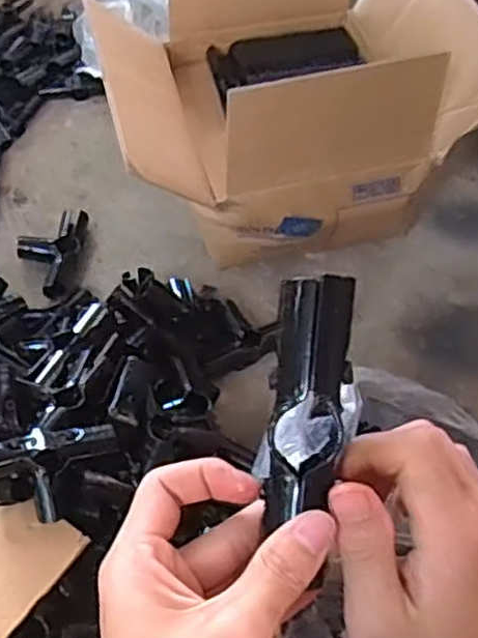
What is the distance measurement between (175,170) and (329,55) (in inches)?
16.14

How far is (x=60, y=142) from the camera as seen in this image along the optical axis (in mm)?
1133

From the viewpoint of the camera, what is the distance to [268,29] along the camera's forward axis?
1.14 metres

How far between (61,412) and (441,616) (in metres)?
0.46

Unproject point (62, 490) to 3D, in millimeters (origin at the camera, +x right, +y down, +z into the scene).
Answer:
(-160, 156, 641)

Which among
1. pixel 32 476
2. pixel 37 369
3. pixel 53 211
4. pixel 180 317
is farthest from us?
pixel 53 211

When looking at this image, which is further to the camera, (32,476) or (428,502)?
(32,476)

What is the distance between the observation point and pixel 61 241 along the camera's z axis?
3.197 feet

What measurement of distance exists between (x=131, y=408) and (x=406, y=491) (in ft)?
1.47

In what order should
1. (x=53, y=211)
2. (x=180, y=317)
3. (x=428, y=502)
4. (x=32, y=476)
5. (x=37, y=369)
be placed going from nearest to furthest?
(x=428, y=502), (x=32, y=476), (x=37, y=369), (x=180, y=317), (x=53, y=211)

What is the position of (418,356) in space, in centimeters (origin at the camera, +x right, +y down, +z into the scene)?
(22.5, 5.1, 96.2)

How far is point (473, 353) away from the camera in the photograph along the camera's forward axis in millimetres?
978

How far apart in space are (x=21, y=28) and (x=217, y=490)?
44.21 inches

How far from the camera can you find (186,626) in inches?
10.48

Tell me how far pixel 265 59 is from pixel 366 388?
56.4 centimetres

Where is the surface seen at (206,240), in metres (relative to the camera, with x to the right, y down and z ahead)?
(-0.046, -0.104, 1.009)

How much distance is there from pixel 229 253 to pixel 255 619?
0.77m

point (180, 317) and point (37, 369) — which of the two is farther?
point (180, 317)

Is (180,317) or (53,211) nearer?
(180,317)

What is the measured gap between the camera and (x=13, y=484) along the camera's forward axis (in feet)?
2.10

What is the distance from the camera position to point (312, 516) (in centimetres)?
28.9

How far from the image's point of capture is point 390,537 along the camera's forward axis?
29.5 centimetres

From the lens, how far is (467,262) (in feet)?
3.47
